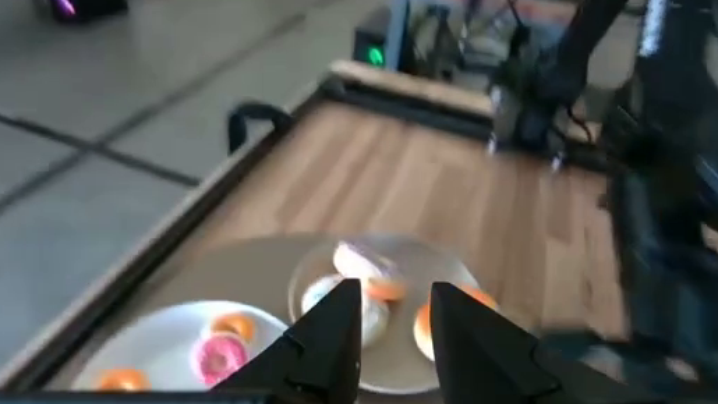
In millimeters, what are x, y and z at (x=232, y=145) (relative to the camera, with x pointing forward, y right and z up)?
(743, -206, 91)

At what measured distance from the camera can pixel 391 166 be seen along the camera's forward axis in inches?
27.79

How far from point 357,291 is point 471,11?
74.33 inches

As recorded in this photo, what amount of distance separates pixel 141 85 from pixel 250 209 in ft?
8.64

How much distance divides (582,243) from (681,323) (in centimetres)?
35.4

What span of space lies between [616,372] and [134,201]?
2.04 metres

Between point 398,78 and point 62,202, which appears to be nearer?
point 398,78

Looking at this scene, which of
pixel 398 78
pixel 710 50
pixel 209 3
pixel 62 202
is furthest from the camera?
pixel 209 3

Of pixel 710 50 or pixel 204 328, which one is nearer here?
pixel 710 50

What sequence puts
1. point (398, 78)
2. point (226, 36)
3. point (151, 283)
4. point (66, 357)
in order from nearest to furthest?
point (66, 357) → point (151, 283) → point (398, 78) → point (226, 36)

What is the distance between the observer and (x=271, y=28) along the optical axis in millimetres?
3823

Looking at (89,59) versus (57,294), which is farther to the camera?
(89,59)

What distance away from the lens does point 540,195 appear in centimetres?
68.5

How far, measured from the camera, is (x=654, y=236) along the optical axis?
298 mm

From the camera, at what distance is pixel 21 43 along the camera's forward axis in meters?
3.12

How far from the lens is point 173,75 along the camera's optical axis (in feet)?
9.74

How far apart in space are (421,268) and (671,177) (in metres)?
0.28

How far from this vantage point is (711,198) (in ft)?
0.84

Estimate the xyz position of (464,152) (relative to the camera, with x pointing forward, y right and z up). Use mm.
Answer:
(763, 178, 82)

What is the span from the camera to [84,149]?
7.381 ft

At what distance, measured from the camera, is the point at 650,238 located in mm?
300

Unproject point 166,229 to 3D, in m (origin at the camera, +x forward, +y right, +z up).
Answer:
(0.525, -0.223, -0.032)

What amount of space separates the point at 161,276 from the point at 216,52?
3177 mm
